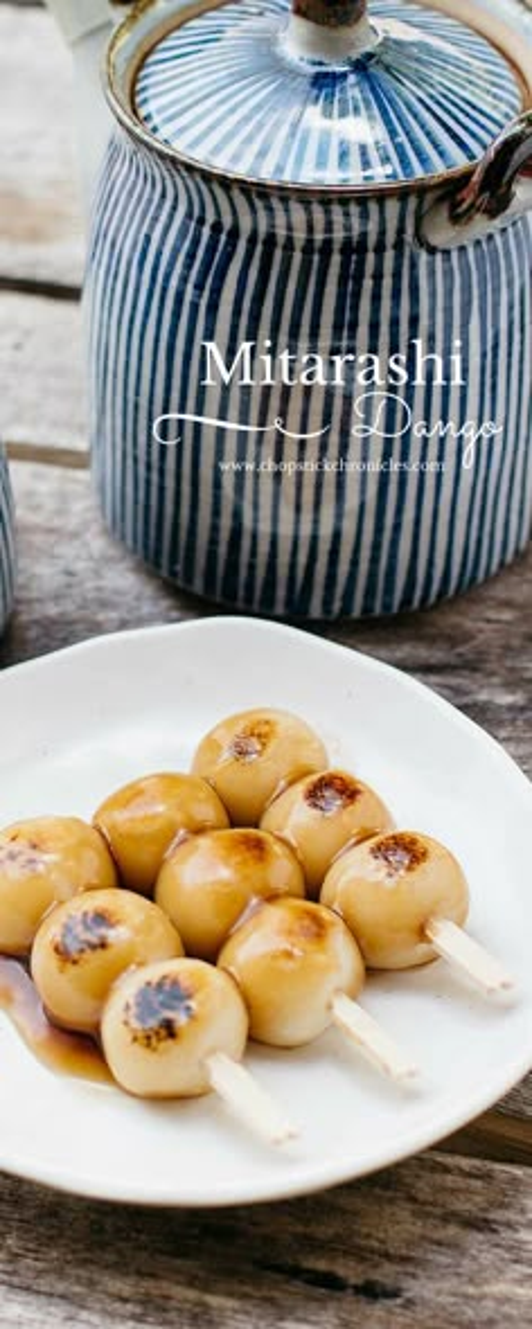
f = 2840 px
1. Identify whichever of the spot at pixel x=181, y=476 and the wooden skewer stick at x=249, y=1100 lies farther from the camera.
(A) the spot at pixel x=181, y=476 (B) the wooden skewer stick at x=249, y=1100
A
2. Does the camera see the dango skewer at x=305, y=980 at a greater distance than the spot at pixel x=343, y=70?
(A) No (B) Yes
A
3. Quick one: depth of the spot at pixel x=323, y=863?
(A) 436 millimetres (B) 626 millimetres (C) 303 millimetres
B
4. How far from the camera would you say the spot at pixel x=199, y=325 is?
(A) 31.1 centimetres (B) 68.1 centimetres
B
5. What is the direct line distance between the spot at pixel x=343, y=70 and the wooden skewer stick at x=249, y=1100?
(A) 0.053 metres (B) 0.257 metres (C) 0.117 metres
B
